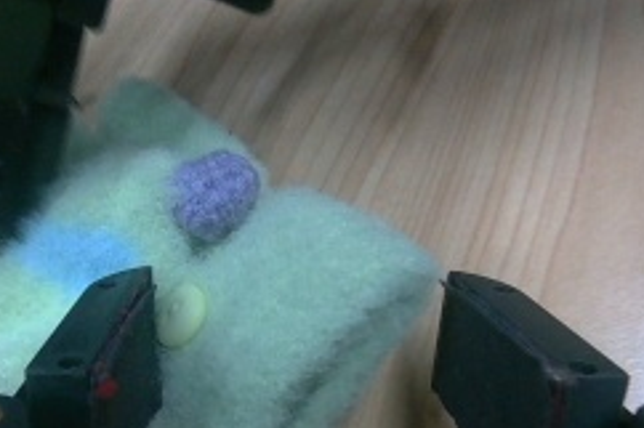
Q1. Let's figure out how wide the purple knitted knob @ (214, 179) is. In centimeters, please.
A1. 1.9 centimeters, roughly.

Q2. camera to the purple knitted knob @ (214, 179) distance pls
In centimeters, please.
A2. Estimated at 11.7 centimeters.

